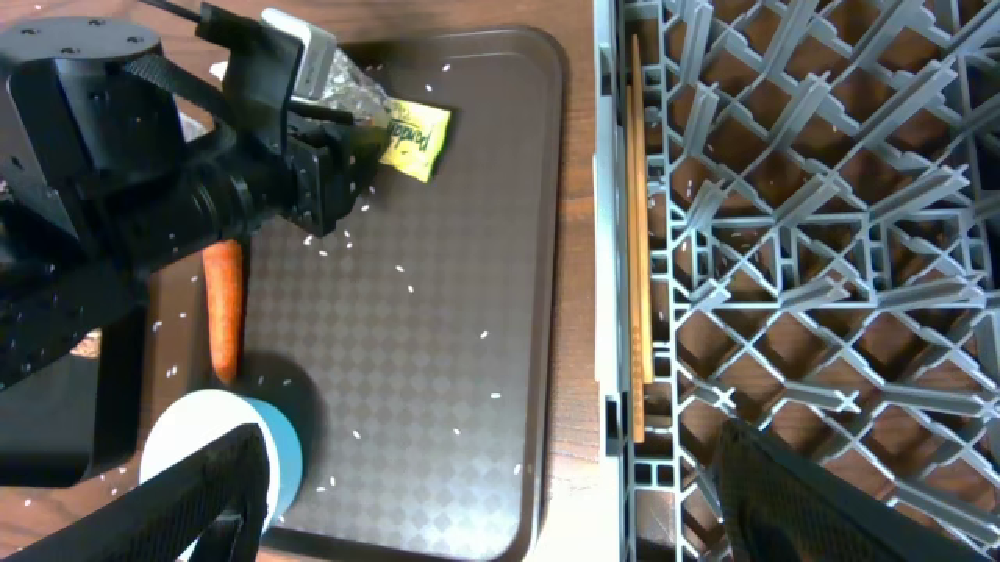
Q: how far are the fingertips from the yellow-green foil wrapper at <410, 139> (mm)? 346 mm
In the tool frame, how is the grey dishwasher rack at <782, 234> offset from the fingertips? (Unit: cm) right: 18 cm, down: 4 cm and forward: 23 cm
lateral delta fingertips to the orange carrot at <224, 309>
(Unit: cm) left: 22 cm
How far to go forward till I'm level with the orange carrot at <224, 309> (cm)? 29 cm
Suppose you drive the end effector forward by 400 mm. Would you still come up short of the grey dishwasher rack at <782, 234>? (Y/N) N
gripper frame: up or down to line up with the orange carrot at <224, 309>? down
